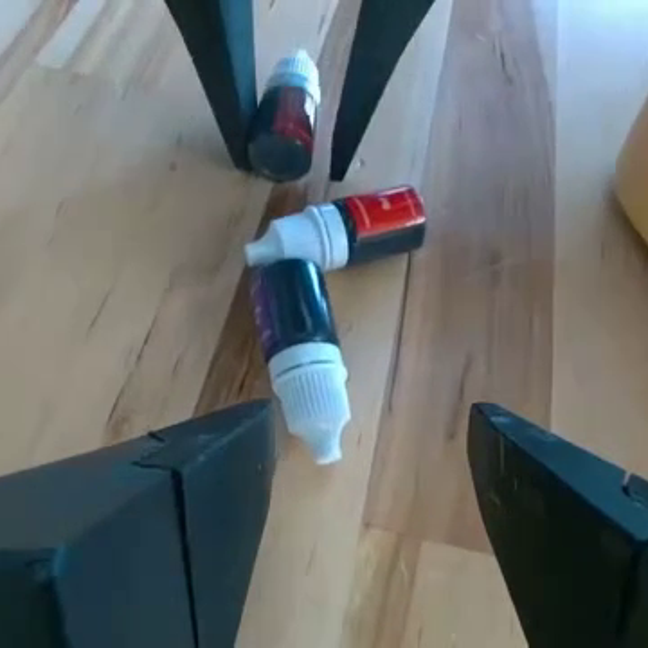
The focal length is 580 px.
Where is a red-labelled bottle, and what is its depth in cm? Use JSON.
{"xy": [362, 227], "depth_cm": 15.4}
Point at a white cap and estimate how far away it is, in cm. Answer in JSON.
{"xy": [306, 368], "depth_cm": 13.1}
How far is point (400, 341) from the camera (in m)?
0.156
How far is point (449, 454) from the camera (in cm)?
14.2
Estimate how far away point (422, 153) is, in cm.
19.1
